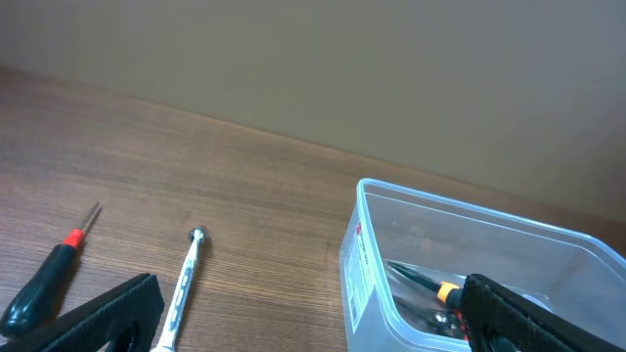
1. Scanning the image from left to right, would you reach the wrench @ (197, 235) before or after the gripper?
[1] after
[2] before
2
2. With a barrier placed midway between the screwdriver @ (29, 309) and the wrench @ (197, 235), which side of it in the image, right or left, would the arm reach to grab the wrench @ (197, 235)?
[1] left
[2] right
2
3. In a per-half count of items, which half's total, right or left, does the container @ (421, 229) not add to?
[1] right
[2] left
2
4. Taking rightward in the camera view as positive, is the sideways position of the screwdriver @ (29, 309) minus that of the gripper positive or negative?
[1] positive
[2] negative
2
5. If this image were projected onto a see-through screen, is the container @ (421, 229) on the right or left for viewers behind the screen?
[1] right
[2] left
2
